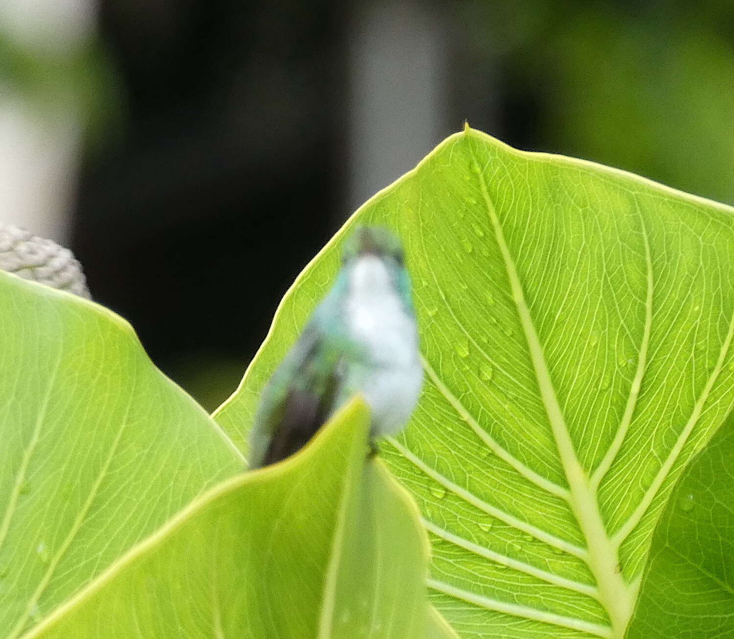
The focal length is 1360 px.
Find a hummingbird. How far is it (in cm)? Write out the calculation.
Location: (346, 354)
Endpoints: (261, 466), (401, 248)
Size in pixels = √((401 - 261)² + (466 - 248)²) = 259 px
True size ≈ 6.5 cm
Distance from the camera = focal length × true size / size in pixels = 1360 × 6.5 / 259 = 34.1 cm
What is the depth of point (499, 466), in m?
0.40
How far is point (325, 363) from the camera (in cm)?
33.4
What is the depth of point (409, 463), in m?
0.41
